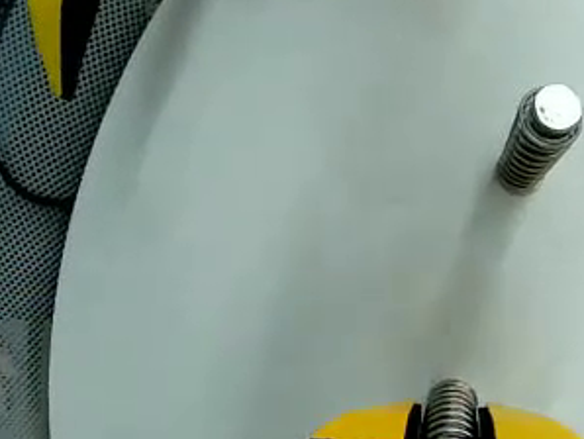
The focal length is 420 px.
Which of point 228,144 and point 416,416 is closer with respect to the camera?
point 416,416

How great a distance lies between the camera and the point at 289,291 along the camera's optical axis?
0.494ft

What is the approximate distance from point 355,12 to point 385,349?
0.437ft

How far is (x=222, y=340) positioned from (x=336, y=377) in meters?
0.047

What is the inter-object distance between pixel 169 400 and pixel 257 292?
0.068 m

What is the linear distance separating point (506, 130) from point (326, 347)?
0.330ft

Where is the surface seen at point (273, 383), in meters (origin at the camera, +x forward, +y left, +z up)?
(0.149, 0.010, -0.060)

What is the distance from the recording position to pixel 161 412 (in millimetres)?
167

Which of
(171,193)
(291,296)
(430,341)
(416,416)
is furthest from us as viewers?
(171,193)

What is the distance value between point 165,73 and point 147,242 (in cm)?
7.9

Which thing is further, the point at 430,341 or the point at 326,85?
the point at 326,85

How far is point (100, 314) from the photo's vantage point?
0.612ft

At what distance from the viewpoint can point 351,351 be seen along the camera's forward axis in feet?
0.456

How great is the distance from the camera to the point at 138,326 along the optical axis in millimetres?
176

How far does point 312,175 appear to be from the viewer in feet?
0.502

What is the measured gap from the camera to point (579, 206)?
4.54 inches

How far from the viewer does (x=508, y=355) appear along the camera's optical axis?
11.9cm

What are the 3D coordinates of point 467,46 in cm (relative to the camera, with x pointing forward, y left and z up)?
(13.8, -6.3, 6.7)

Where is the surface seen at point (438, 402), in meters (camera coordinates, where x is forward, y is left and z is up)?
(0.102, -0.037, -0.051)

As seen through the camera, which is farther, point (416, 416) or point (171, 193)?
point (171, 193)

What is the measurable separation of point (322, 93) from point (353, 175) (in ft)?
0.120

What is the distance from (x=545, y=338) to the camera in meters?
0.114

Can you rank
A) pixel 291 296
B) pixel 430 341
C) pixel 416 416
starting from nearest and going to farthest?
pixel 416 416 → pixel 430 341 → pixel 291 296
